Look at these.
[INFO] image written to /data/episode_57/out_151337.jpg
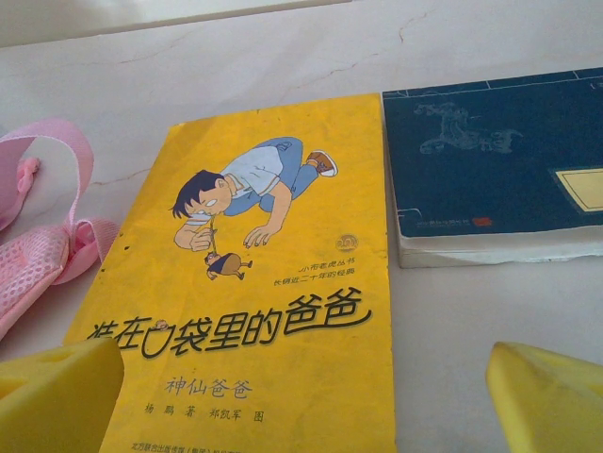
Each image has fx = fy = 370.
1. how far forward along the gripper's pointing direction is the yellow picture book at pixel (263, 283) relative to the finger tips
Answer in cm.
6.4
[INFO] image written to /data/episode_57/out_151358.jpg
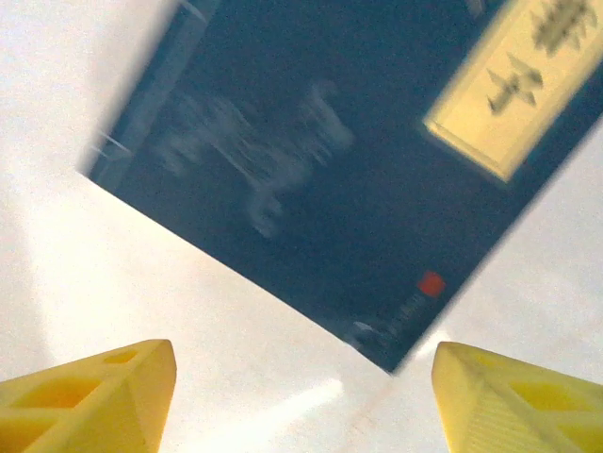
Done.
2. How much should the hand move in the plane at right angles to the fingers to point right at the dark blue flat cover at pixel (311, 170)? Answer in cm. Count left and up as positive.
-0.2, 3.4
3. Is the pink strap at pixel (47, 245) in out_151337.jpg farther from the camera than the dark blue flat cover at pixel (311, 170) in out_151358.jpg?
yes
